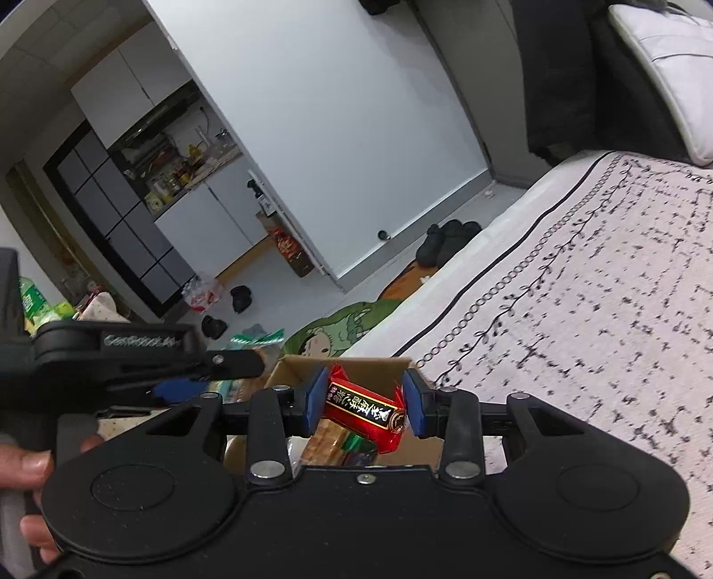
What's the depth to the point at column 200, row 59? 86.1 centimeters.
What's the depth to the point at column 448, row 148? 135.3 centimeters.
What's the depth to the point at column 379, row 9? 95.7 centimeters.
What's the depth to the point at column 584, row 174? 39.8 centimeters.
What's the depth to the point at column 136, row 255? 244.7 centimeters.
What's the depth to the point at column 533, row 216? 39.8 centimeters.
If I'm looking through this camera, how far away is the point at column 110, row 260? 234.7 centimeters.
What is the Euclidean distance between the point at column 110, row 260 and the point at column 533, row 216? 320.3 centimeters.
